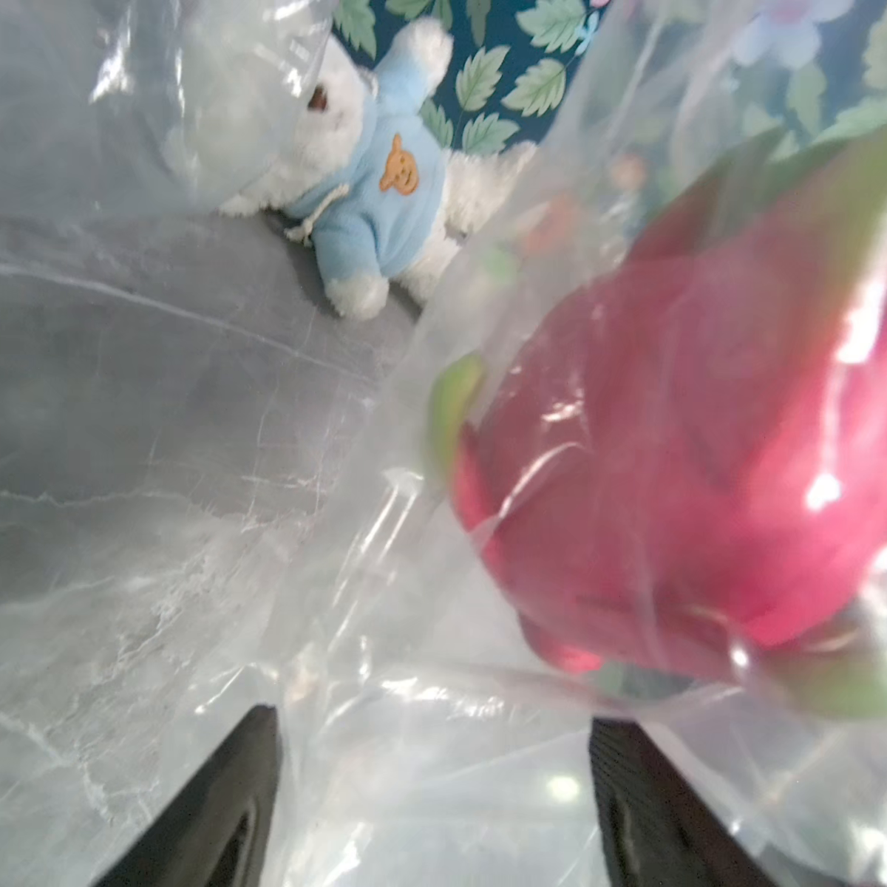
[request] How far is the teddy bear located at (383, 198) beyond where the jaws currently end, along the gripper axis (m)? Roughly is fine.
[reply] 0.34 m forward.
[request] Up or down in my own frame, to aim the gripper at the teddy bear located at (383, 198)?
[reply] Go up.
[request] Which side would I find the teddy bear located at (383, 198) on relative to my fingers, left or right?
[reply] It's left for the teddy bear located at (383, 198).
